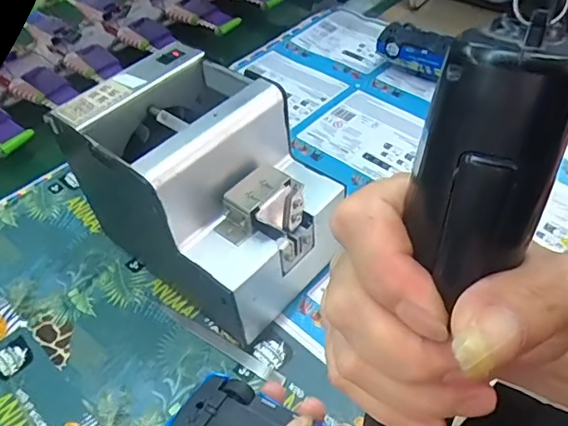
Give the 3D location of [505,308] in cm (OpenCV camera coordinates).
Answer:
(5.9, 2.5, 13.2)

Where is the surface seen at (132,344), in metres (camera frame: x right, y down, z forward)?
(-0.118, 0.103, 0.388)

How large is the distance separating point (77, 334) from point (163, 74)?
217 mm

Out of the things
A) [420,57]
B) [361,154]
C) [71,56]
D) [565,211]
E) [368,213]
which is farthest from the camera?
[71,56]

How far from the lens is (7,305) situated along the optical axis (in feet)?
1.384

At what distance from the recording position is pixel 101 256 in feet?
1.479

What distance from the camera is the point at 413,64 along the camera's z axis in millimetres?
588

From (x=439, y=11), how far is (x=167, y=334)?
0.583 metres

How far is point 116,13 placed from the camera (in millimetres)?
737

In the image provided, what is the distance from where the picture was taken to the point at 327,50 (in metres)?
0.669

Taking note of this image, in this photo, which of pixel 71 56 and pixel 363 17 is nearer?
pixel 71 56

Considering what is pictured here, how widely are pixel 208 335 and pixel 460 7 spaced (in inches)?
23.30

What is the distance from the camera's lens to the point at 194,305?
1.323 ft

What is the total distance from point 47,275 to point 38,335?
6.0cm

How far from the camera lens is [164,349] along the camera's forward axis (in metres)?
0.384

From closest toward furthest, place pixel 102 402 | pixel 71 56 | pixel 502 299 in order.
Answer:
pixel 502 299, pixel 102 402, pixel 71 56

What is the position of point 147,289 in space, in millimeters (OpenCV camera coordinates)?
(-116, 65, 424)

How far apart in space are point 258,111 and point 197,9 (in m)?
0.464

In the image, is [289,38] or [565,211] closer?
[565,211]

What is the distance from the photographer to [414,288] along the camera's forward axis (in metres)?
0.148

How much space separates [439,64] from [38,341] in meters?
0.490

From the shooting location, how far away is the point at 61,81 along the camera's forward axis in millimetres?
615

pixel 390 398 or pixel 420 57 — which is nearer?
pixel 390 398
